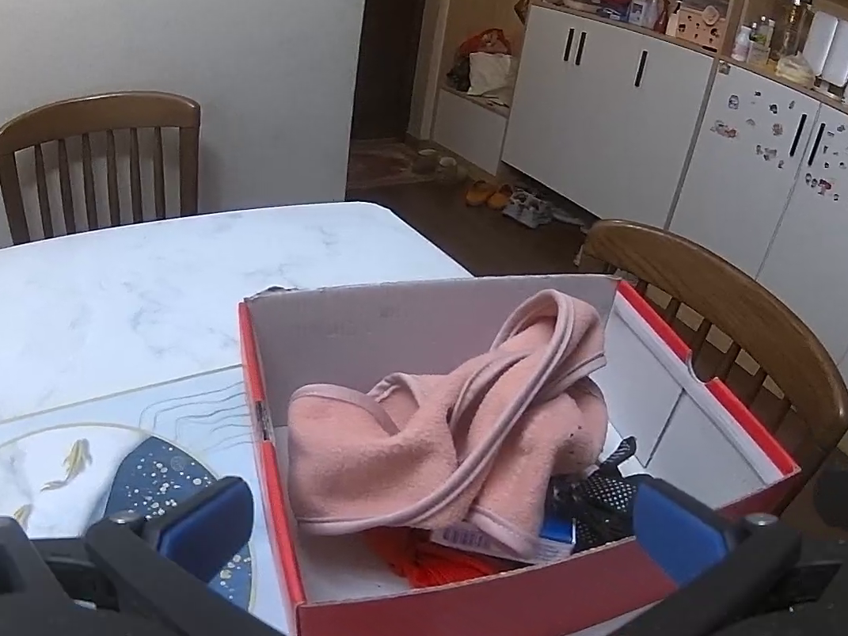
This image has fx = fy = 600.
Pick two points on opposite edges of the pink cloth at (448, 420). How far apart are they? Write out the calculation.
Actual size ~ 16.8 cm
Edge pixels: (289, 419), (606, 422)
Size in the image = sqrt((606 - 289)**2 + (422 - 419)**2) = 317 px
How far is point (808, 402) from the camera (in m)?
0.554
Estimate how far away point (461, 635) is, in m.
0.240
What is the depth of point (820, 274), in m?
1.580
